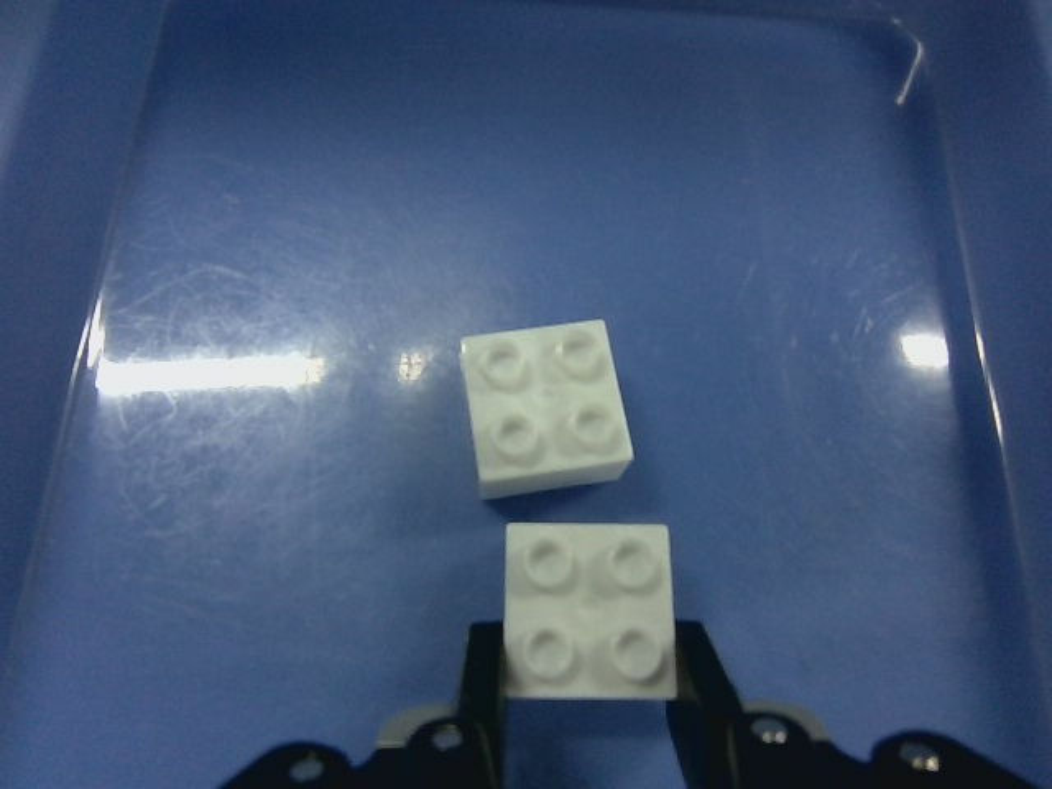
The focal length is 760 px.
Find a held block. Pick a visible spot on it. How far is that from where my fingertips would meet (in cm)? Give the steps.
Where the fingertips would meet: pixel (585, 669), depth ≈ 16.0 cm
Held block: pixel (590, 612), depth ≈ 14.3 cm
Forward = object depth - fingertip depth = 14.3 - 16.0 = -1.7 cm
Right of the fingertips ≈ 0.0 cm
Down from the fingertips ≈ -1.7 cm
Total distance = sqrt(forward^2 + right^2 + down^2) = sqrt((-1.7)^2 + 0.0^2 + (-1.7)^2) = 2.4 cm
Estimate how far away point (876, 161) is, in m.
0.208
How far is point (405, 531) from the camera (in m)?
0.168
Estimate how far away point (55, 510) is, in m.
0.165
